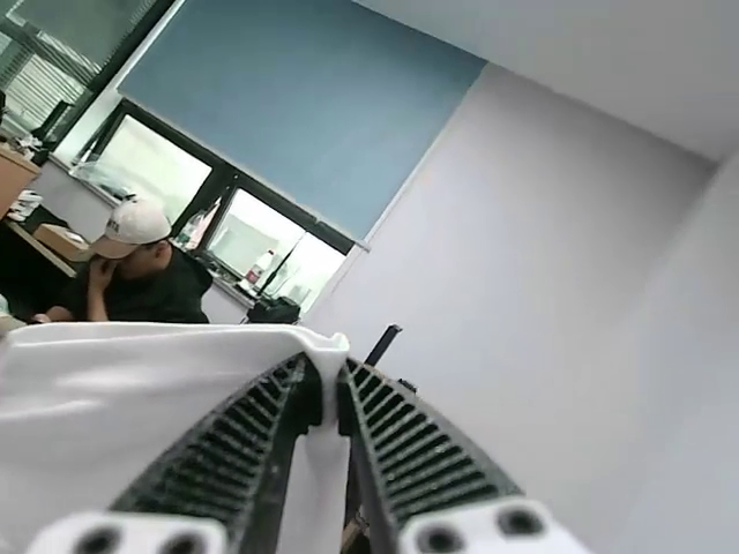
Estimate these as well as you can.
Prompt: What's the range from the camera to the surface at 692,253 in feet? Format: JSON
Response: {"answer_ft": 5.8}

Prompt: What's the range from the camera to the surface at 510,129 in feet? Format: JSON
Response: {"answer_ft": 7.4}

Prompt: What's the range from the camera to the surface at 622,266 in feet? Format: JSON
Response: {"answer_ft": 6.5}

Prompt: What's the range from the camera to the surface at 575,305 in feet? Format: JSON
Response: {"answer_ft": 6.5}

